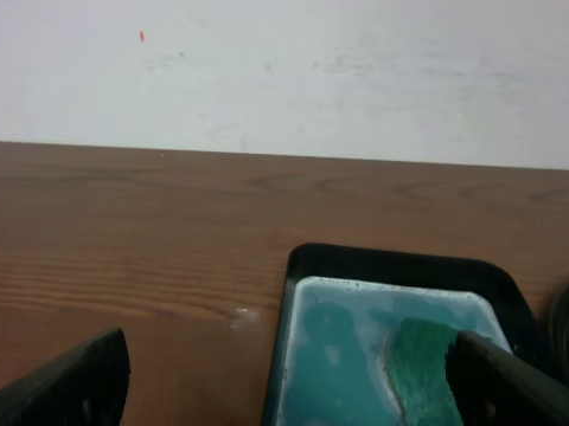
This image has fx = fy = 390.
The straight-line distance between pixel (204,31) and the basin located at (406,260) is 40.8 cm.
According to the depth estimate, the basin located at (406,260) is 33.0 cm from the camera.
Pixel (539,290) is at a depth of 36.3 cm.
